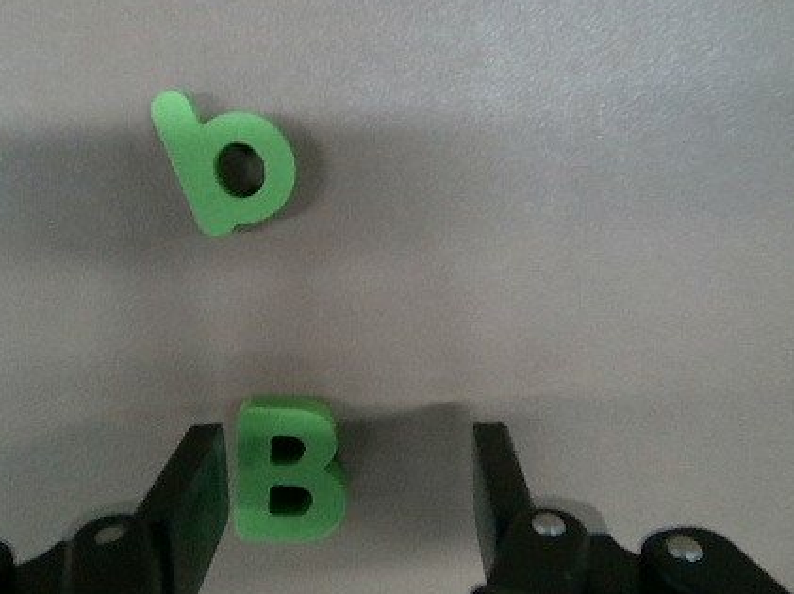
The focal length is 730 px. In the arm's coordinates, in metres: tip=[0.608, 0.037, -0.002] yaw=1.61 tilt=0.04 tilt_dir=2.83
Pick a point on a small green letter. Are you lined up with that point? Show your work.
Small green letter: at (289, 476)
Where the gripper would land: (348, 455)
Offset right in the image: about -0.012 m
Offset up in the image: about -0.004 m
Image right, in the arm's axes = (cos(yaw), sin(yaw)) = (cos(1.61), sin(1.61)) = (-0.039, 0.999)
Image up, in the arm's axes = (-sin(yaw), cos(yaw)) = (-0.999, -0.039)
Move = offset right * image right + offset up * image up = -0.012 * (-0.039, 0.999) + (-0.004) * (-0.999, -0.039) = (0.004, -0.012) m
Target = tip + move = (0.608, 0.037) + (0.004, -0.012) = (0.612, 0.025) m
Distance to move = sqrt(0.004^2 + (-0.012)^2) = 0.013 m
Lined up (within 0.02 m)? 0.013 < 0.02, so yes
